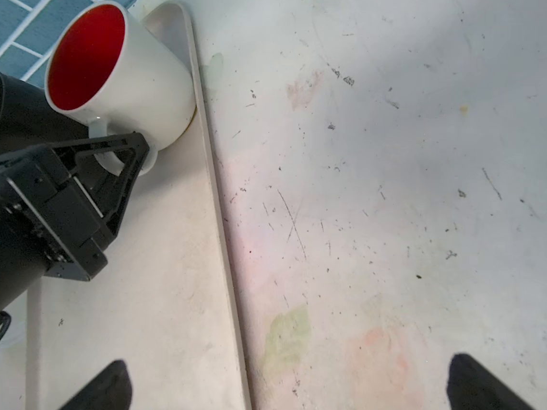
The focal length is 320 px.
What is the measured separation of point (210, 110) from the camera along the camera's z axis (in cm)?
28.5

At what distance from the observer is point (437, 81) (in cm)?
18.9

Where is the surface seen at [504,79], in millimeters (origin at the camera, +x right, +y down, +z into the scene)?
(128, -66, 172)

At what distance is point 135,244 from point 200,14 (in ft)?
0.711

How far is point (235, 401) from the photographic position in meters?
0.229

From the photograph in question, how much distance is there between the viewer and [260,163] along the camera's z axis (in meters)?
0.248

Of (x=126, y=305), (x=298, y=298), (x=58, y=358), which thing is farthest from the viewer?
(x=58, y=358)

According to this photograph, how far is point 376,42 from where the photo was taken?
0.699 ft

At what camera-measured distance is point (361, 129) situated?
211 millimetres

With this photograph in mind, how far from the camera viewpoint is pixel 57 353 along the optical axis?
344 mm

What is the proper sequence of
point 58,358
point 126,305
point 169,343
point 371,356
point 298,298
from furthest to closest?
point 58,358 > point 126,305 > point 169,343 > point 298,298 > point 371,356

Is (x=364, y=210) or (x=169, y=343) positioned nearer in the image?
(x=364, y=210)

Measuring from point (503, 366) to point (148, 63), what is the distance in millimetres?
288

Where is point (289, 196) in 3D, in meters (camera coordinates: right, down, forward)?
(0.012, -0.006, 0.231)

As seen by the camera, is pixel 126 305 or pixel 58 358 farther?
pixel 58 358

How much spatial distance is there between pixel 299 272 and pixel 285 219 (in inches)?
1.41

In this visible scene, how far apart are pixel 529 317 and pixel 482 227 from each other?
0.145 feet

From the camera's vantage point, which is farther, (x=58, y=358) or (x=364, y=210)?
(x=58, y=358)

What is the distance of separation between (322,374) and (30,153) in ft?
0.672

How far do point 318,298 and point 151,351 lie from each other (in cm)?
15.5

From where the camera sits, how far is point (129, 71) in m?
0.239

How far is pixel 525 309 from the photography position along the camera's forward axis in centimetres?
15.5

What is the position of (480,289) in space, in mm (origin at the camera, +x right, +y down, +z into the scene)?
(108, 41, 166)
